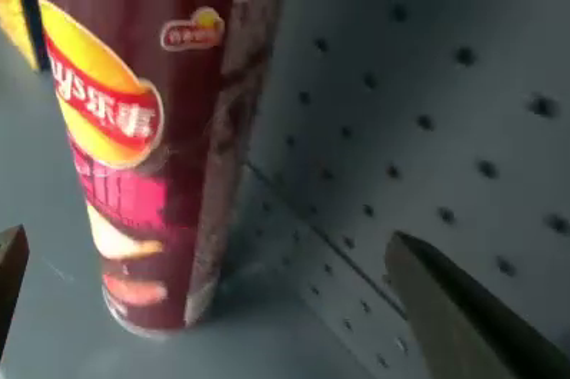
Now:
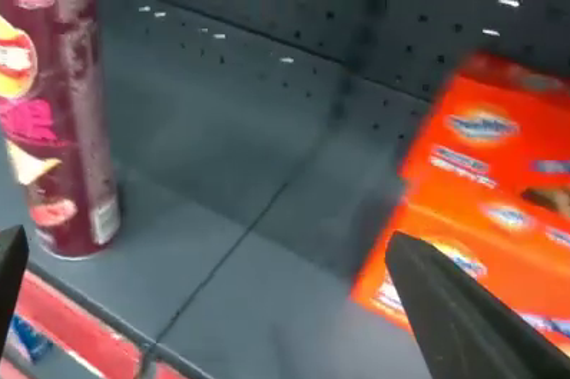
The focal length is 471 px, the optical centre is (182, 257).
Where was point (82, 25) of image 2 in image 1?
moved
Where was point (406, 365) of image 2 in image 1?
out of view
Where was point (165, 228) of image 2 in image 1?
out of view
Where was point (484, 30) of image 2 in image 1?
out of view
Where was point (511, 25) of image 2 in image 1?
out of view
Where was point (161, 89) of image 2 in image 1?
hidden
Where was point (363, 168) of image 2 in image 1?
out of view
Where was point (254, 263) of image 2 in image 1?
out of view
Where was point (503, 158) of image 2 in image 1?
out of view
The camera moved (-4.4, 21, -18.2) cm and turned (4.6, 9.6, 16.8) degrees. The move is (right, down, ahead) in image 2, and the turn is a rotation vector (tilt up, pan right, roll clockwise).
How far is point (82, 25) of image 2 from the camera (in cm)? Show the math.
Same point in image 1: it moved, so can't triangulate
Estimated depth ≈ 21.8 cm
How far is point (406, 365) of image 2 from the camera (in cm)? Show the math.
Same point in image 1: out of view, so can't triangulate
Estimated depth ≈ 29.9 cm
